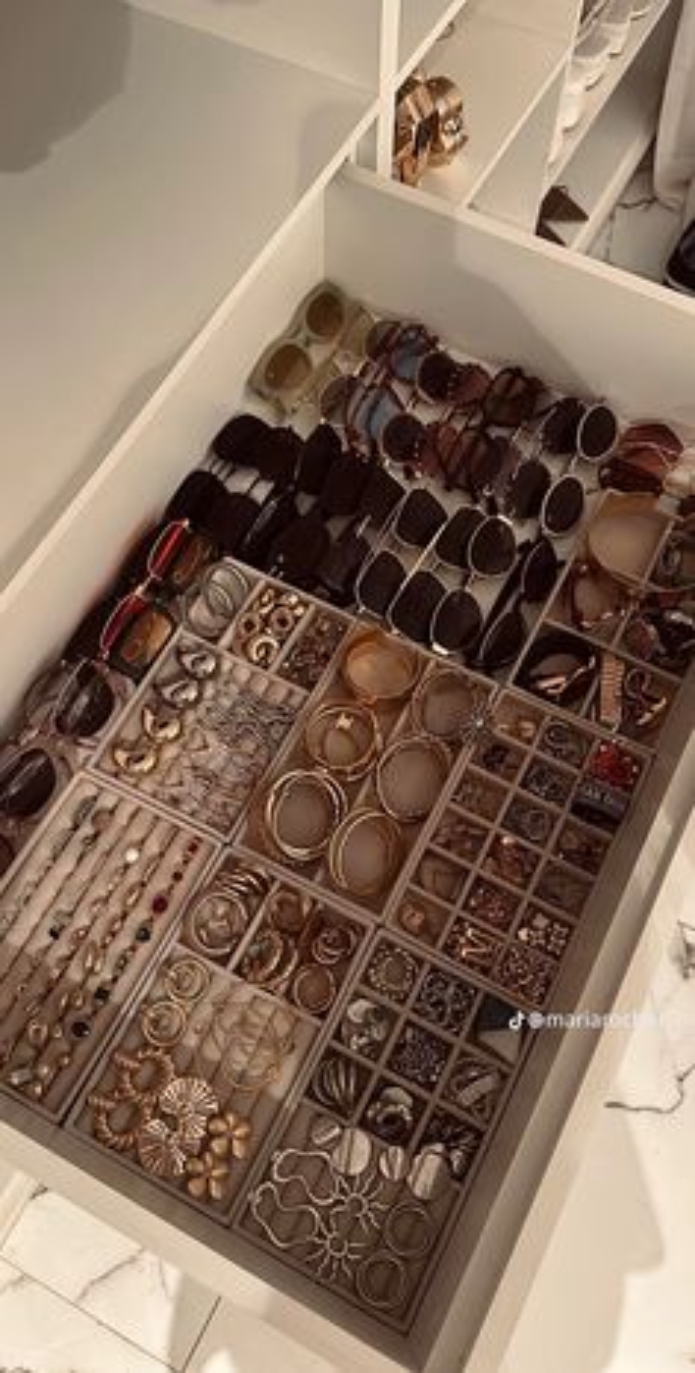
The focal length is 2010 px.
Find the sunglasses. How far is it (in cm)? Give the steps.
Pixel: (151, 599)
Endpoints: (116, 667), (192, 531)
Apparent size = √((192 − 116)² + (667 − 531)²) = 156 px
Real size ≈ 12.6 cm
Depth = focal length × real size / apparent size = 2010 × 12.6 / 156 = 162.3 cm
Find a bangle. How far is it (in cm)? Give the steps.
Pixel: (304, 814)
Endpoints: (293, 855), (316, 773)
Apparent size = √((316 − 293)² + (855 − 773)²) = 85 px
Real size ≈ 6.8 cm
Depth = focal length × real size / apparent size = 2010 × 6.8 / 85 = 160.8 cm
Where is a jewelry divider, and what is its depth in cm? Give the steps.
Pixel: (396, 1153)
Endpoints: (343, 1294), (437, 956)
Apparent size = √((437 − 343)² + (1294 − 956)²) = 351 px
Real size ≈ 26.5 cm
Depth = focal length × real size / apparent size = 2010 × 26.5 / 351 = 151.8 cm
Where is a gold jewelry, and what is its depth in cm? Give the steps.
Pixel: (366, 852)
Endpoints: (354, 894), (375, 811)
Apparent size = √((375 − 354)² + (894 − 811)²) = 86 px
Real size ≈ 6.7 cm
Depth = focal length × real size / apparent size = 2010 × 6.7 / 86 = 156.6 cm
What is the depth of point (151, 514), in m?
1.662
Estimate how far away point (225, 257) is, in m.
1.359
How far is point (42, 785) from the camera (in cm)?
156.8
